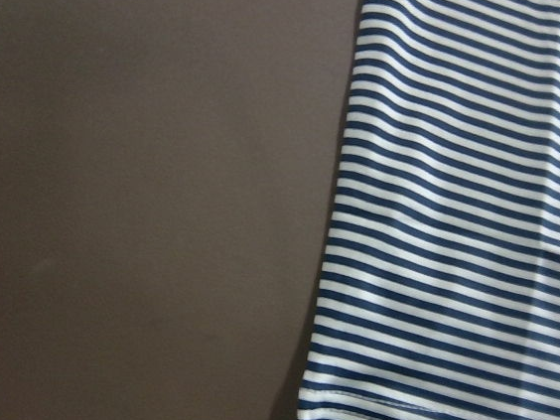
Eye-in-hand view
> Find the distance between point <51, 91> and the camera. Answer in meters. Tell me briefly.
Depth: 0.174 m.
> What's the distance from my viewpoint to point <118, 212>? Answer in meters. Tell me briefly.
Depth: 0.170 m.
> Does point <422, 175> appear closer to the camera than point <107, 289> in this picture?
No
> Need depth of point <545, 89> from the camera. Answer in meters. Tell me briefly.
Estimated at 0.211 m.
> If I'm looking through this camera, how far away is point <205, 391>? Answer in meters. Tell me briefly.
Point <205, 391> sits about 0.166 m away.
> Tell me the distance from the viewpoint to point <168, 142>. Answer in meters. Tell me briefly.
It's about 0.175 m away.
> How far is point <107, 289> to point <168, 142>? Answer in meters. Tell me briefly.
Close to 0.059 m.
